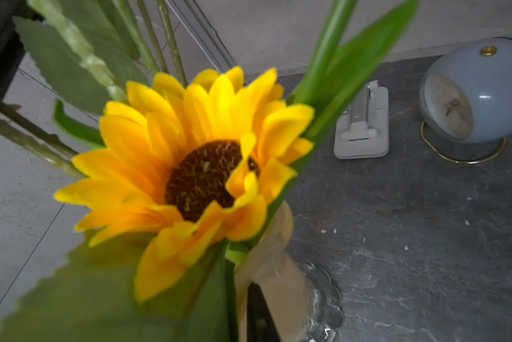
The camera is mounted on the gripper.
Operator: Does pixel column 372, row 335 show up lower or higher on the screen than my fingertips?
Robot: lower
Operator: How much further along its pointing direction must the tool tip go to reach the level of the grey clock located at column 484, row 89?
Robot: 133 mm
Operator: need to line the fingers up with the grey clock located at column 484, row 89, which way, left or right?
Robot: right
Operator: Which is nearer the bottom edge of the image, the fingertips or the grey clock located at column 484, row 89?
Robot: the fingertips
